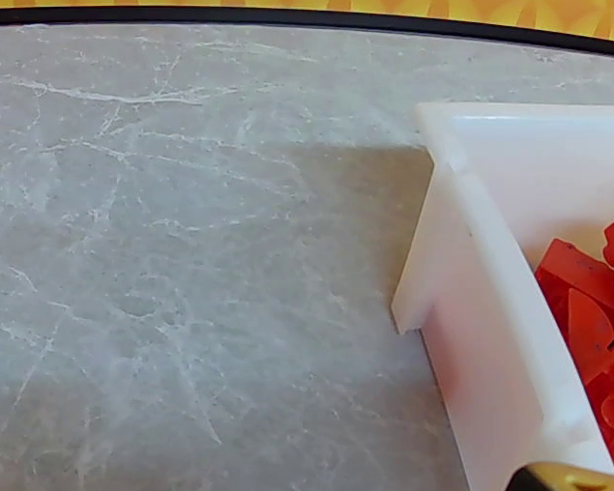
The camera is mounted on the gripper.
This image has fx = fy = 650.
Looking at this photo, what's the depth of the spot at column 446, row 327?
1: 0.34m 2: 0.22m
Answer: 2: 0.22m
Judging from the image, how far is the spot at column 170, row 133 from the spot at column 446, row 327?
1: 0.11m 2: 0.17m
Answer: 2: 0.17m
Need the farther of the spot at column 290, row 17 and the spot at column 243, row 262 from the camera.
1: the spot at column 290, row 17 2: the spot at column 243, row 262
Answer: 1: the spot at column 290, row 17
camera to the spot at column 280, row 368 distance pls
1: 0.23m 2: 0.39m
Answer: 1: 0.23m
